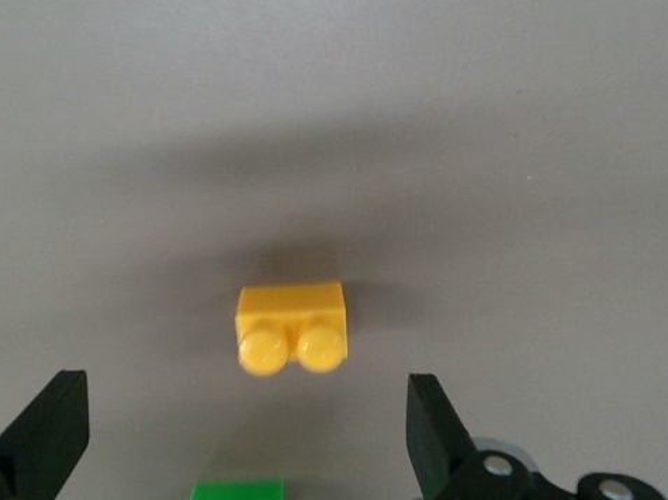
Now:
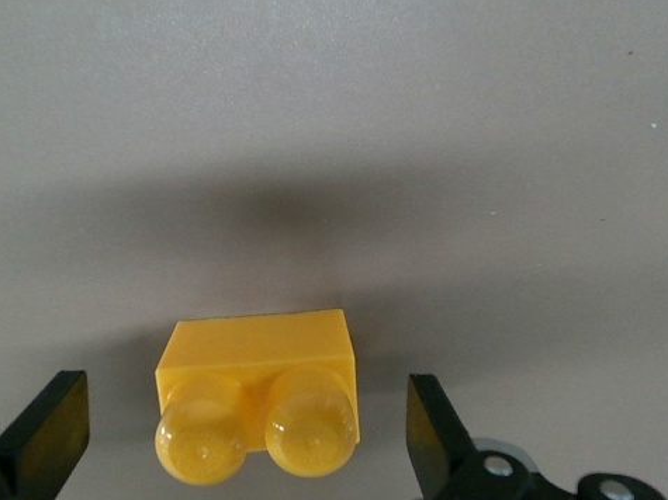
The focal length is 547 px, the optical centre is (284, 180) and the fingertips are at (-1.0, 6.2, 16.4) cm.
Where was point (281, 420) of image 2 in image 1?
[305, 343]
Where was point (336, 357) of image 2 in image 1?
[335, 311]
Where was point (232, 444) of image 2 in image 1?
[280, 354]
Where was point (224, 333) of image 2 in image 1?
[270, 295]
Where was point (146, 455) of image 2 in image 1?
[222, 366]
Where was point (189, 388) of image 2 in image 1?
[254, 324]
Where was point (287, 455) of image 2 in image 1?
[309, 360]
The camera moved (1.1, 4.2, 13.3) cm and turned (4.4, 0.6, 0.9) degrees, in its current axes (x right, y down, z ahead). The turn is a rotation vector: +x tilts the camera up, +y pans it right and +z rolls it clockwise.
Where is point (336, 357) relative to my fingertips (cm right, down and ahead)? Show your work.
In image 1: (335, 311)
Lens distortion: small
Without the rotation = (335, 311) rotated by (-4.4, -0.6, -0.9) degrees = (333, 355)
Parallax in x = 333 - 336 = -3 px, too small to triangulate
Depth: about 16.9 cm
Right of the camera = (x - centre x) * depth / focal length = (336 - 284) * 16.9 / 547 = 1.6 cm
Down from the camera = (y - centre y) * depth / focal length = (357 - 180) * 16.9 / 547 = 5.5 cm
Offset = (right, down, depth) - fingertips = (1.6, 5.5, 16.9) - (-1.0, 6.2, 16.4) = (2.6, -0.7, 0.5) cm
Would the fingertips close on that exact spot? maybe
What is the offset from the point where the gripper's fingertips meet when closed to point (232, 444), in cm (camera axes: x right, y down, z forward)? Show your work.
In image 1: (280, 354)
Lens distortion: small
Without the rotation = (280, 354) rotated by (-4.4, -0.6, -0.9) degrees = (277, 402)
Parallax in x = 277 - 232 = 45 px
Pixels from centre = 277 - 284 = -7 px
Depth = (focal length * move right - pixels from centre * move ahead) / parallax = (547 * 1.1 - (-7) * 13.3) / 45 = (601.7 - (-93.1)) / 45 = 694.8 / 45 = 15.4 cm
Right of the camera = (x - centre x) * depth / focal length = (232 - 284) * 15.4 / 547 = -1.5 cm
Down from the camera = (y - centre y) * depth / focal length = (444 - 180) * 15.4 / 547 = 7.4 cm
Offset = (right, down, depth) - fingertips = (-1.5, 7.4, 15.4) - (-1.0, 6.2, 16.4) = (-0.5, 1.2, -1.0) cm
Would the fingertips close on that exact spot? maybe
